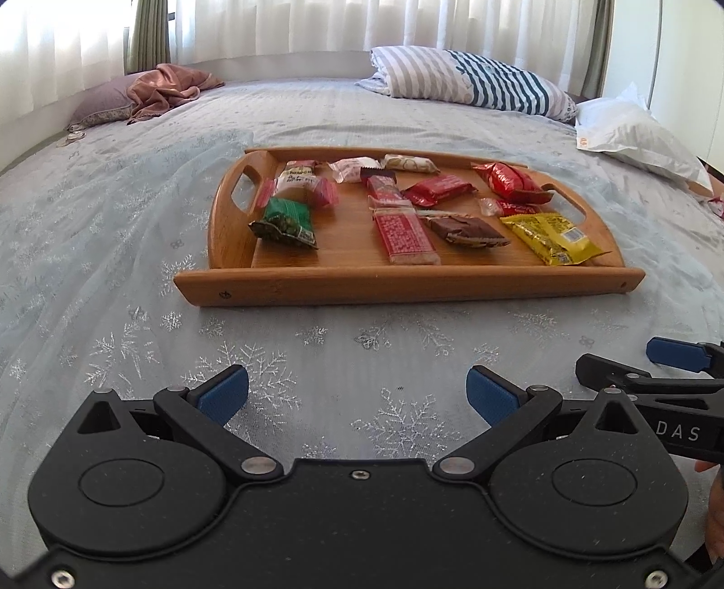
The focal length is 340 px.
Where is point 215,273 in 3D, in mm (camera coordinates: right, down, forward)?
(-84, -7, 183)

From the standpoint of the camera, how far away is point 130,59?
37.42 inches

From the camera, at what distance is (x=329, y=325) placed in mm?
192

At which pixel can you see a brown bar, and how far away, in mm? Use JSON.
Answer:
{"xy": [466, 230], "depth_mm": 240}

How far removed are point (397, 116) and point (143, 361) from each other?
28.39 inches

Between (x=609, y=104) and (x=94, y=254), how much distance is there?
5.029ft

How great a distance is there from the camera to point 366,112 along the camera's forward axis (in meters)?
0.724

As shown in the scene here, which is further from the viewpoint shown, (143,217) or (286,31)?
(286,31)

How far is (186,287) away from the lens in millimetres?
182

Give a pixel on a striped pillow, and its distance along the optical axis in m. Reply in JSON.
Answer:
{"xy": [475, 85], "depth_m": 1.019}

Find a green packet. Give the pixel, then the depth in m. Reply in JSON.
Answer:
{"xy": [284, 222], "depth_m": 0.226}

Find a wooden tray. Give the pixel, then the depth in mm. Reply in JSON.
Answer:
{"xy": [407, 285], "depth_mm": 200}

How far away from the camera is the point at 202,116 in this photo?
68.2 cm

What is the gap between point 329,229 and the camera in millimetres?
260

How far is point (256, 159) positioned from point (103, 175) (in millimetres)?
262

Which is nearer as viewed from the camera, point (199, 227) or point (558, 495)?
point (558, 495)

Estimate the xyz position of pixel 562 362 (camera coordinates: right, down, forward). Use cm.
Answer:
(12.3, 4.7, 17.8)

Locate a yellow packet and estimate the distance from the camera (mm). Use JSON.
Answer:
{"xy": [552, 237], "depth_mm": 260}

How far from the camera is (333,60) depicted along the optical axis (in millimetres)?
1315

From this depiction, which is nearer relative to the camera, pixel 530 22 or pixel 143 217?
pixel 143 217

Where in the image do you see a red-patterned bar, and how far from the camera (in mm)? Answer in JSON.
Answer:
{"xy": [406, 237], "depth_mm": 240}

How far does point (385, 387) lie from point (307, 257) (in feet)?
0.361

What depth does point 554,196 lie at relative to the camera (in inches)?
13.62
